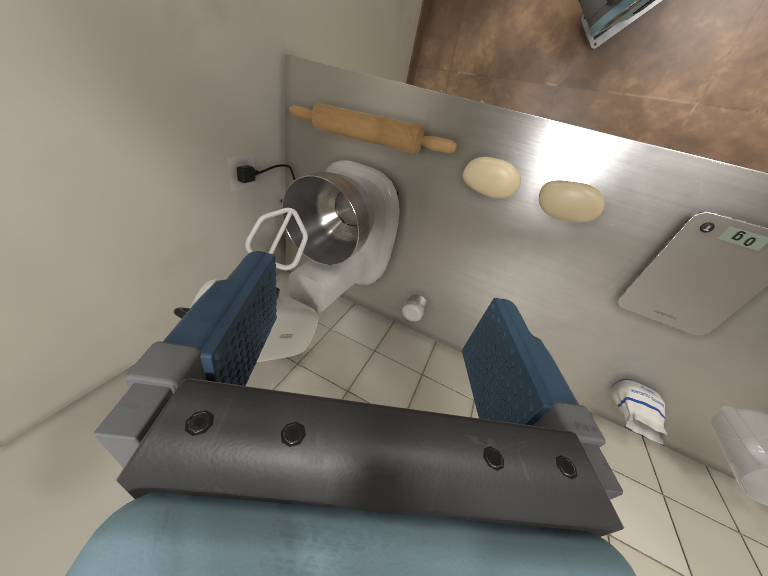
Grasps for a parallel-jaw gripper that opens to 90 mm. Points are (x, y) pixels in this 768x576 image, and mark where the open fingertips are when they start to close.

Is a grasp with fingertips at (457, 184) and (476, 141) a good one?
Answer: No

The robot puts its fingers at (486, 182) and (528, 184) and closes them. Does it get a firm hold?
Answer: No

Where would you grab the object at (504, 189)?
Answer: [[483, 197], [501, 154]]

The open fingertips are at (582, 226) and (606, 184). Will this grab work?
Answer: No

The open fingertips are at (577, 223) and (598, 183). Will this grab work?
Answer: Yes

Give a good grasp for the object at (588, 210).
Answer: [[561, 222], [577, 176]]

